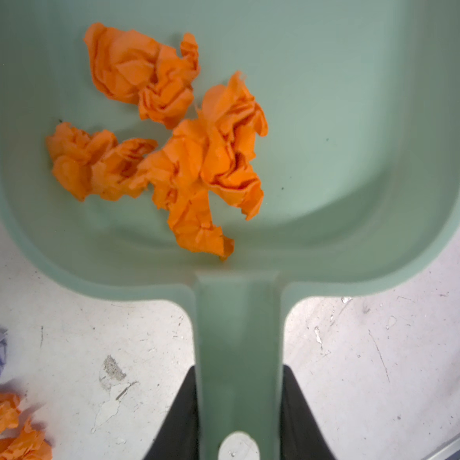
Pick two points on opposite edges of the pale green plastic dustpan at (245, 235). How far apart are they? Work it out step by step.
Real size ≈ 12.3 cm
Opposite edges: (11, 235), (450, 235)
Size in pixels = 450 - 11 = 439 px
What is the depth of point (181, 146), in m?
0.079
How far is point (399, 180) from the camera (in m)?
0.098
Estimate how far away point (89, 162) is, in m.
0.090
